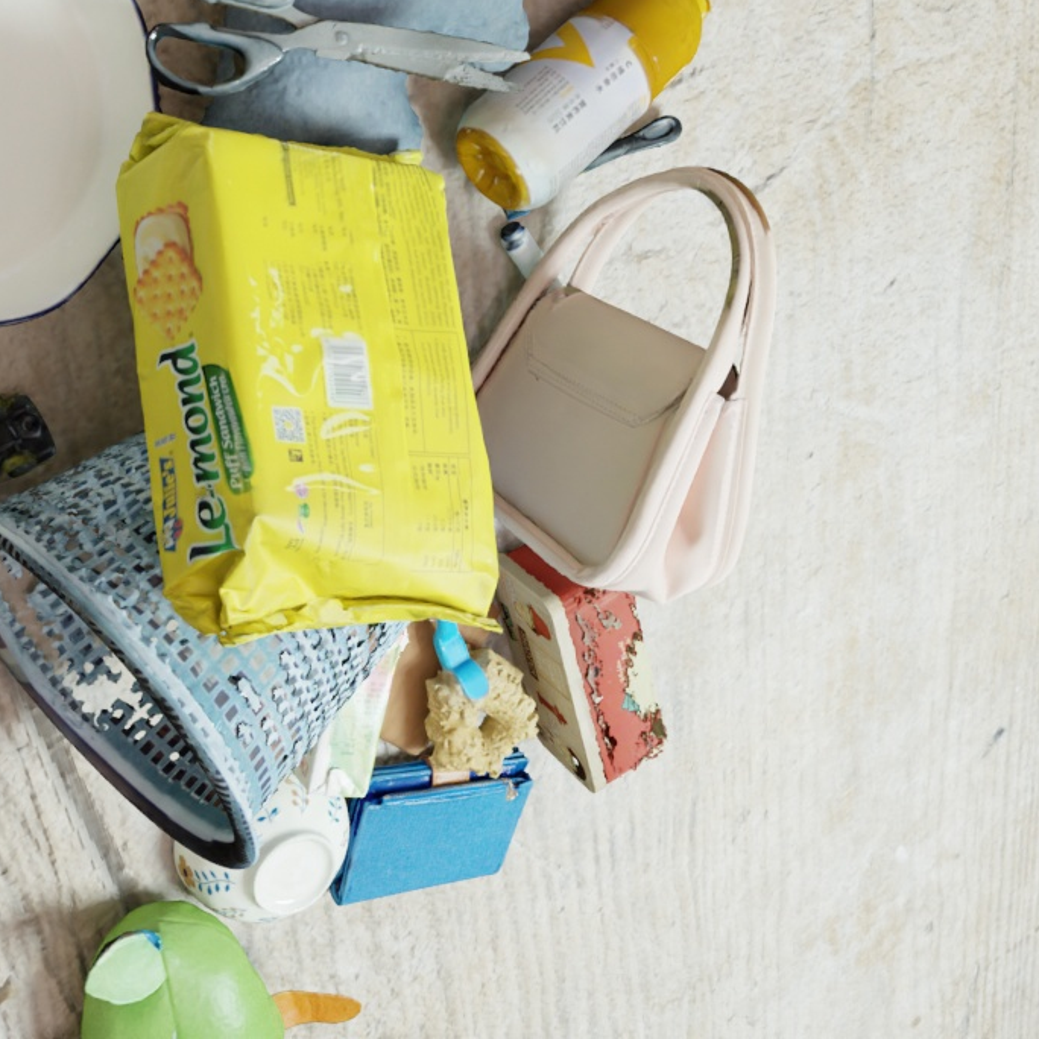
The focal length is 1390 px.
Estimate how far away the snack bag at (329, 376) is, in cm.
62.6
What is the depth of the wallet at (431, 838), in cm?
94.9
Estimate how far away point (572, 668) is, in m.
0.896
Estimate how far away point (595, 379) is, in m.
0.747
